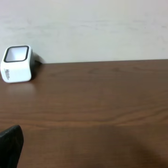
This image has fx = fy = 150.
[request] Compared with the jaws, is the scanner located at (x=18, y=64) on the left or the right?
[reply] left
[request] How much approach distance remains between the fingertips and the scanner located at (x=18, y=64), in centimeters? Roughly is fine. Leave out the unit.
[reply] 36
